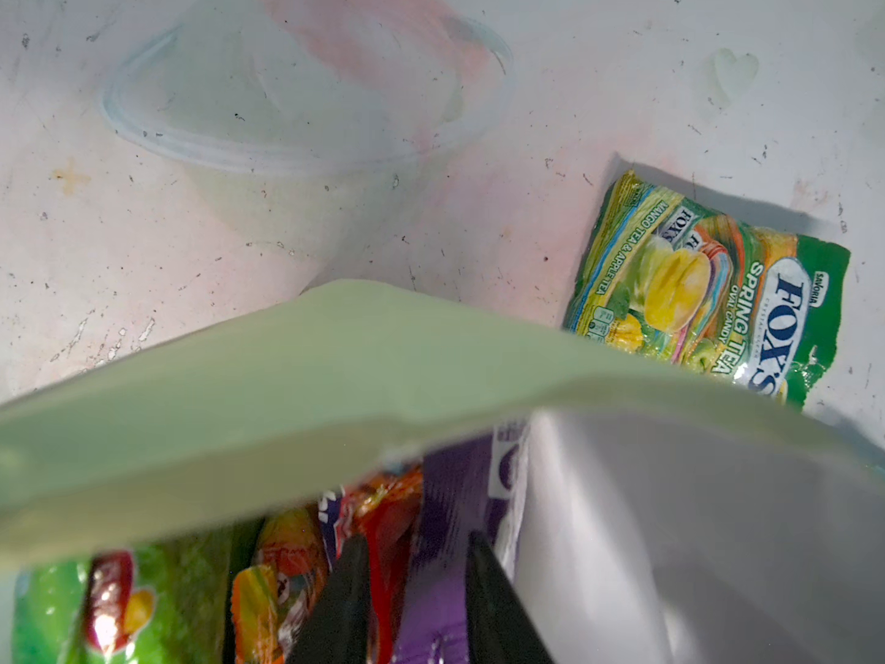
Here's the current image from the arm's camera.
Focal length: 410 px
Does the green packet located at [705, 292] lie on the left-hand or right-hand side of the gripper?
right

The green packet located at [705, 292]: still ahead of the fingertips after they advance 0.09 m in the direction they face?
yep

